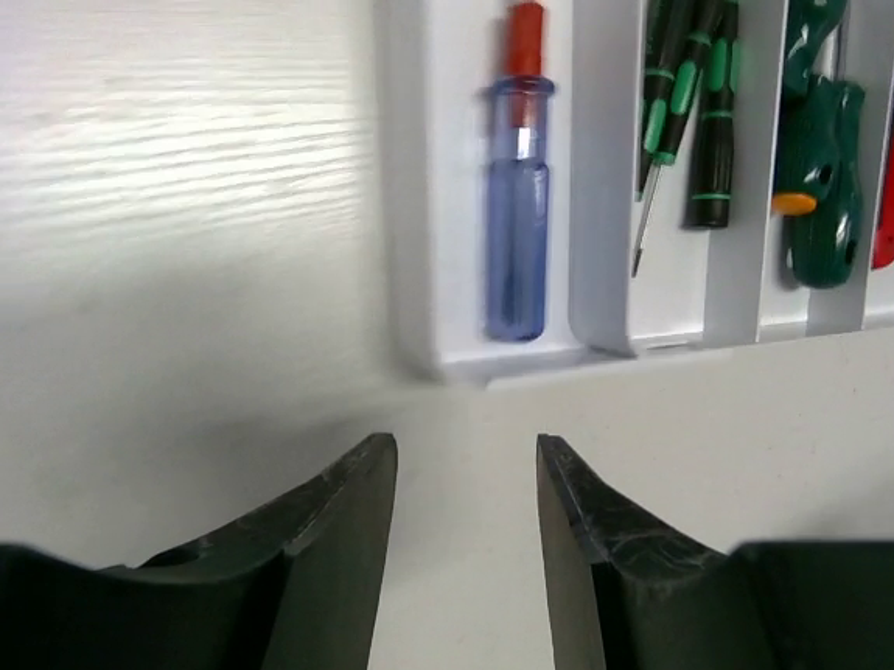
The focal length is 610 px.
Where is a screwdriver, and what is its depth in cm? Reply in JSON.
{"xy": [520, 171], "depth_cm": 22.6}
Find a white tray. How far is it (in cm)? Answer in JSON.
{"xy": [709, 291], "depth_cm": 28.9}
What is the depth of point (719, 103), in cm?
26.0
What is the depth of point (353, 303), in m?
0.221
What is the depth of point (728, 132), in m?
0.262
